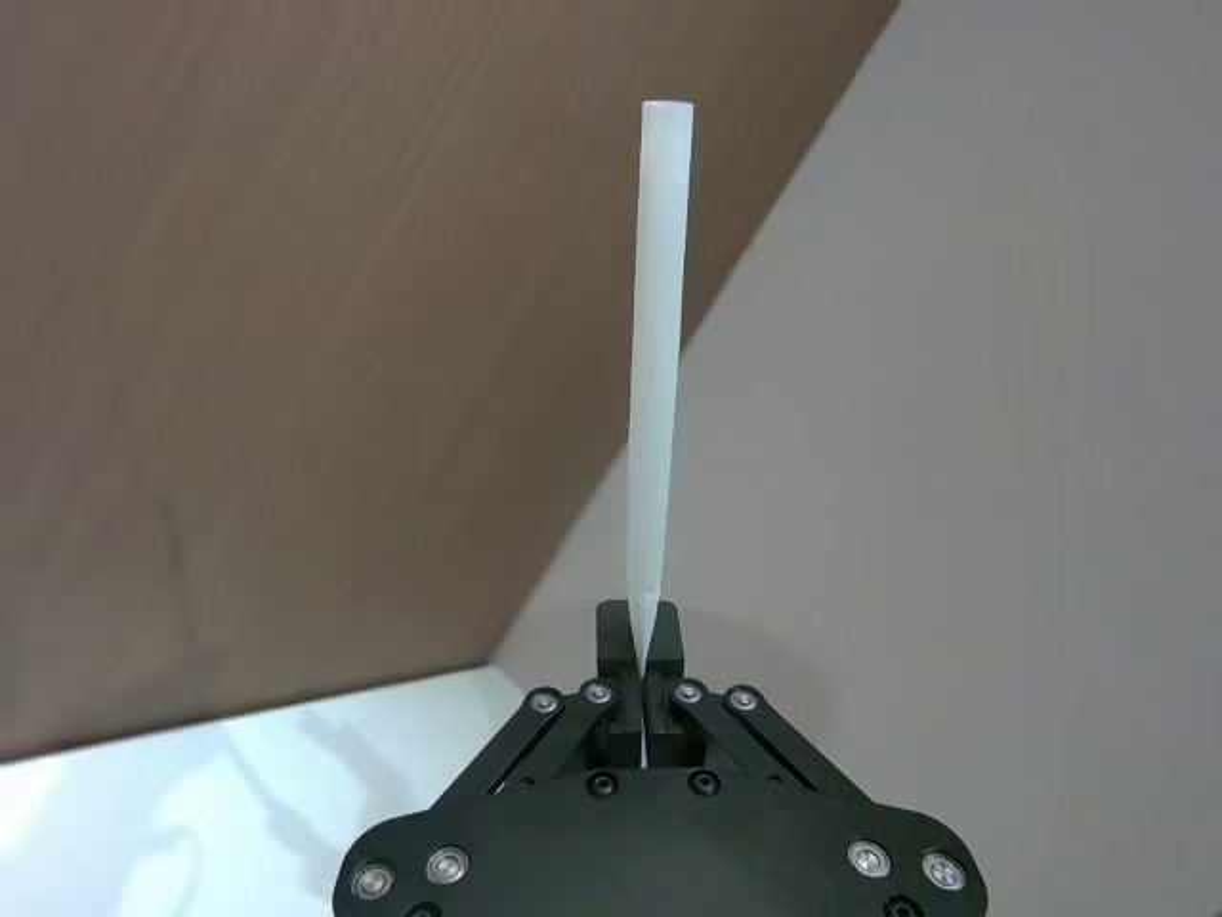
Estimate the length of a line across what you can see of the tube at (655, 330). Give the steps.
Real size ≈ 11.4 cm
Edges: (637, 667), (669, 100)
Size in the image = √((669 - 637)² + (667 - 100)²) = 568 px
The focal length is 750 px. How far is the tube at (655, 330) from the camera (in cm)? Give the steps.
Depth = focal length · real size / size in the image = 750 · 11.4 / 568 = 15.1 cm
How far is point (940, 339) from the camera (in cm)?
60.5
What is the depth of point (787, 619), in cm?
65.0
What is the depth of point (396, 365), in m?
0.47
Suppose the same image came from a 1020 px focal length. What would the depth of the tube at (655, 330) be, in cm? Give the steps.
Depth = focal length · real size / size in the image = 1020 · 11.4 / 568 = 20.5 cm
